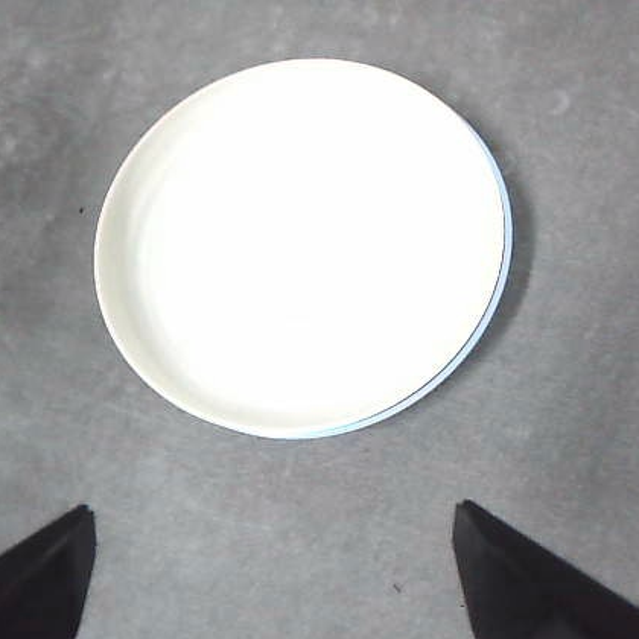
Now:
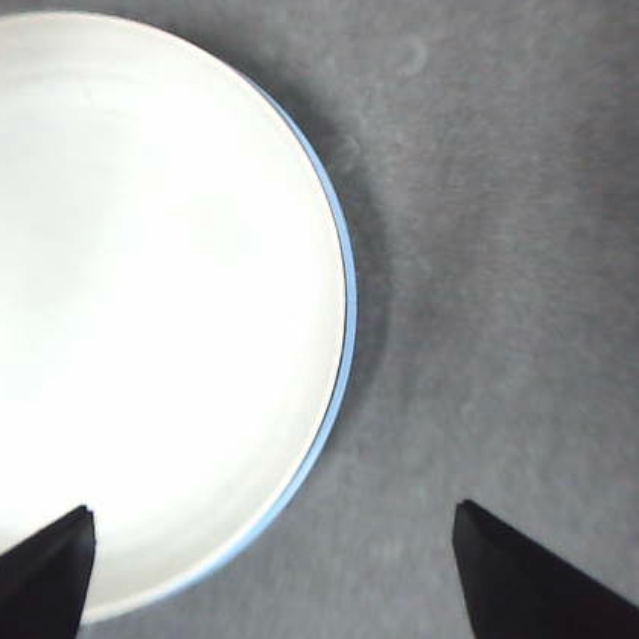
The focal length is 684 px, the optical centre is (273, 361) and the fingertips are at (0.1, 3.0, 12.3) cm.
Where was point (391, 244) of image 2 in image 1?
[536, 223]
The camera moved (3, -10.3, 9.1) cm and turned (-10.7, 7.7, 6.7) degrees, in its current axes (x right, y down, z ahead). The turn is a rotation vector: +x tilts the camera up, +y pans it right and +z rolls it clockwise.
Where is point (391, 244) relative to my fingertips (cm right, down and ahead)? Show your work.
In image 1: (536, 223)
Lens distortion: small
With the camera's turn undone = (536, 223) rotated by (10.7, -7.7, -6.7) degrees = (422, 66)
Disparity in y = 66 − 244 = -178 px
Pixels from centre = 66 − 361 = -295 px
Depth = (focal length × move down − pixels from centre × move ahead) ÷ disparity = (684 × (-10.3) − (-295) × 9.1) ÷ (-178) = (-7045.2 − (-2684.5)) ÷ (-178) = -4360.7 ÷ (-178) = 24.5 cm
Right of the camera = (x − centre x) × depth ÷ focal length = (391 − 273) × 24.5 ÷ 684 = 4.2 cm
Down from the camera = (y − centre y) × depth ÷ focal length = (244 − 361) × 24.5 ÷ 684 = -4.2 cm
Offset = (right, down, depth) − fingertips = (4.2, -4.2, 24.5) − (0.1, 3.0, 12.3) = (4.1, -7.2, 12.2) cm
Between the fingers? no
